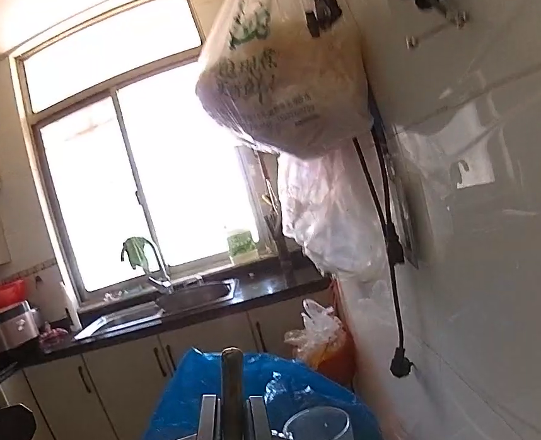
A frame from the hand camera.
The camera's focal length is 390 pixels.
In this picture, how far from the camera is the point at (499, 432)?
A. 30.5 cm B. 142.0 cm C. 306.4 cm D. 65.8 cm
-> A
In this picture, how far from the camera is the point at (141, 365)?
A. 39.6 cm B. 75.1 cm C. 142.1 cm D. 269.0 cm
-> C
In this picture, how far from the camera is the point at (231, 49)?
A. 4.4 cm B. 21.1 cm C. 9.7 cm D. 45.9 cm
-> D
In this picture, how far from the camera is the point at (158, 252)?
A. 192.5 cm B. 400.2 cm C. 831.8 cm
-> A
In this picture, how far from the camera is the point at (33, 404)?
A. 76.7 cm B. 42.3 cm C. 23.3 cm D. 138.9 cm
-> D
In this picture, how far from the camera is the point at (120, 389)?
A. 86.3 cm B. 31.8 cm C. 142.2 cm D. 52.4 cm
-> C
